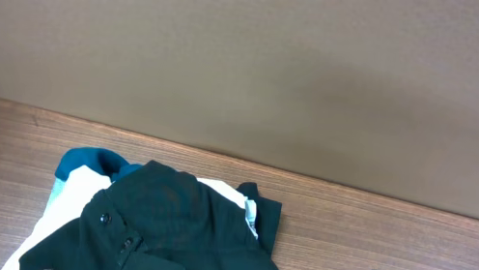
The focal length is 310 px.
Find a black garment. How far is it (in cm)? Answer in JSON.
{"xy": [162, 265], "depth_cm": 25.0}
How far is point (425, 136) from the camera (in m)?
0.35
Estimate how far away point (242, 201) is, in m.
0.37
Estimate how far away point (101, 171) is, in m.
0.36
